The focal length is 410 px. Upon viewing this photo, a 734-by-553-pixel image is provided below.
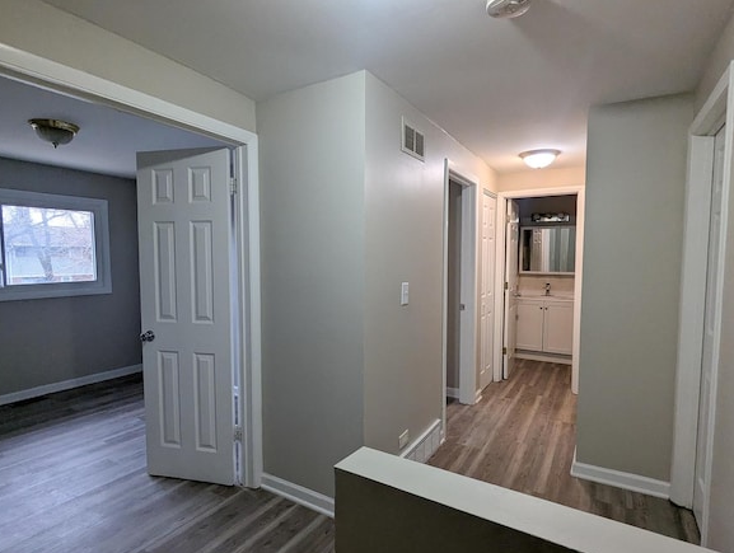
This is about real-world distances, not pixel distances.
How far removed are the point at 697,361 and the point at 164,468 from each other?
10.6 ft

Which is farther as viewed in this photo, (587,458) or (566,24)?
(587,458)

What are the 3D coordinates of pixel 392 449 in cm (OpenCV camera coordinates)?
(15, 104, 244)

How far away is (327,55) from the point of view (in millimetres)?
1897

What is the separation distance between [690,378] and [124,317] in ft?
17.7

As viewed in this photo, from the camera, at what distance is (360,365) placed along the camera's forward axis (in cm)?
212

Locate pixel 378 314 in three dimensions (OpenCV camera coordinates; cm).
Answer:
(6, 21, 224)

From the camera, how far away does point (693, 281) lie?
2.25 m

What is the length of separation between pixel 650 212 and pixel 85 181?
521 centimetres

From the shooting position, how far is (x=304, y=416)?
2.32 meters

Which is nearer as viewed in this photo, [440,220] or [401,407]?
[401,407]

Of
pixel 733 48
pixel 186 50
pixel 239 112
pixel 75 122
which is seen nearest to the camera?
pixel 733 48

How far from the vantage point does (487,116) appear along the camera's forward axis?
108 inches

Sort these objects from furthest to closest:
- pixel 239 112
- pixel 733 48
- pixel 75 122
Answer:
pixel 75 122 > pixel 239 112 > pixel 733 48

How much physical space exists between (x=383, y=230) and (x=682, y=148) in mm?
1747

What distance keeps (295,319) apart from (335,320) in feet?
0.90

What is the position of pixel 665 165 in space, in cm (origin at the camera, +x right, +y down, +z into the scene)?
(171, -63, 239)

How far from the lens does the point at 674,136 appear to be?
236 cm

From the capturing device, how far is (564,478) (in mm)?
2648

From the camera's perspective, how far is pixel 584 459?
8.71 feet

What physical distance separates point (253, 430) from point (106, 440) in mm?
1536

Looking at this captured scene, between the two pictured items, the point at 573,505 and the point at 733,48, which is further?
the point at 573,505

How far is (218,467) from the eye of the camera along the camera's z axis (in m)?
2.50
